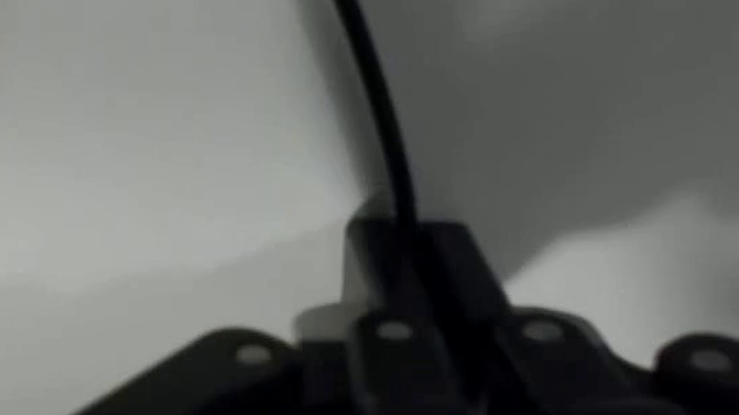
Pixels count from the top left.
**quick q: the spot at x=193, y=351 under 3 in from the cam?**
No.

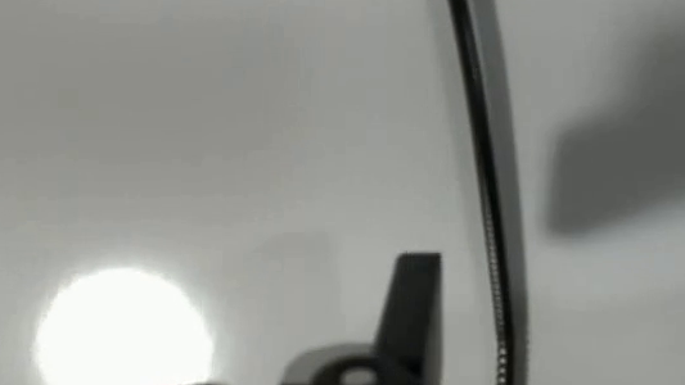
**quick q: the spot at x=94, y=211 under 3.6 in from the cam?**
No.

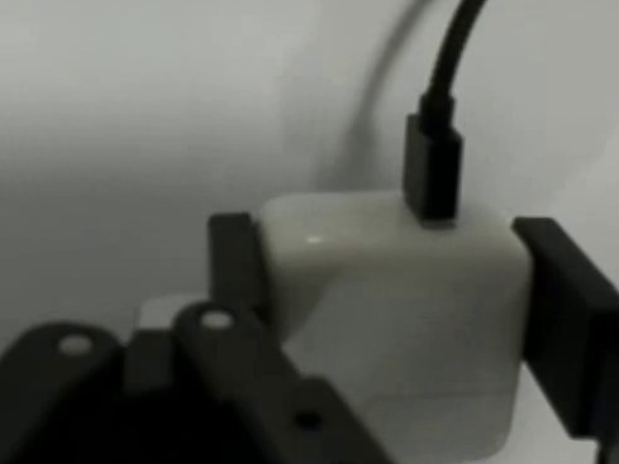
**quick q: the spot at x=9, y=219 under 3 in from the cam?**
No.

